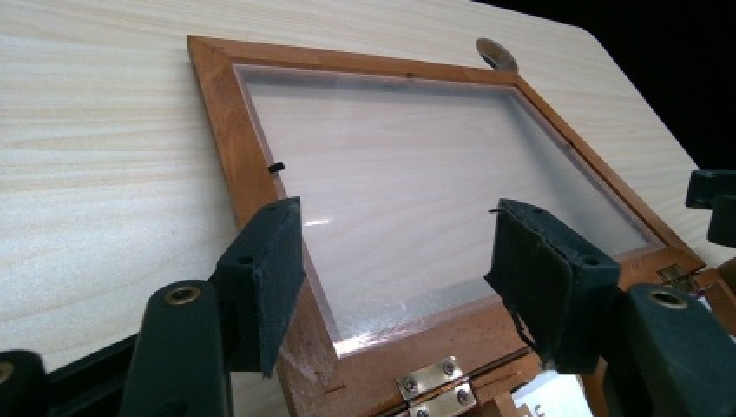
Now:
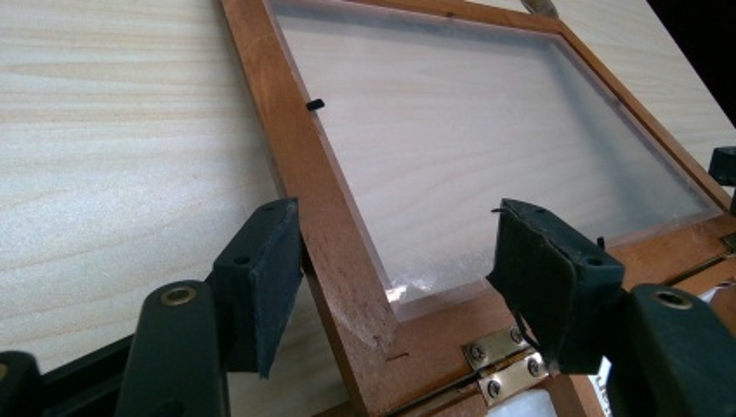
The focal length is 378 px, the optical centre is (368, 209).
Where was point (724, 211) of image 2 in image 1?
[667, 245]
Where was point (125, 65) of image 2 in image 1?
[114, 136]
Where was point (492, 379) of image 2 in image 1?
[420, 408]
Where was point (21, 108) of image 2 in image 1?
[22, 179]
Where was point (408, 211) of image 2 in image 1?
[369, 255]
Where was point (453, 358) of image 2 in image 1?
[387, 390]
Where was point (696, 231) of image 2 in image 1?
[635, 266]
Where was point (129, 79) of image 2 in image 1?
[117, 148]
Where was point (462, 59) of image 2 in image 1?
[424, 113]
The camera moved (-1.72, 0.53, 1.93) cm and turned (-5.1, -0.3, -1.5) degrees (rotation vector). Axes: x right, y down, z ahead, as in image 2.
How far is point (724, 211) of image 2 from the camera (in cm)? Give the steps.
Same point in image 1: (667, 245)
Lens distortion: small
With the camera's turn undone = (667, 245) rotated by (5.1, 0.3, 1.5) degrees = (668, 219)
Disparity in x = 668 − 724 = -56 px
Pixels from centre = 668 − 368 = 300 px
Depth = (focal length × move right − pixels from centre × move ahead) ÷ disparity = (378 × (-1.72) − 300 × 1.93) ÷ (-56) = (-650.16 − 579) ÷ (-56) = -1229.16 ÷ (-56) = 21.9 cm
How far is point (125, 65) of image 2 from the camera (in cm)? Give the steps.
Same point in image 1: (114, 136)
Lens distortion: small
With the camera's turn undone = (114, 136) rotated by (5.1, 0.3, 1.5) degrees = (114, 94)
Disparity in y = 94 − 65 = 29 px
Pixels from centre = 94 − 209 = -115 px
Depth = (focal length × move down − pixels from centre × move ahead) ÷ disparity = (378 × 0.53 − (-115) × 1.93) ÷ 29 = (200.34 − (-221.95)) ÷ 29 = 422.29 ÷ 29 = 14.6 cm
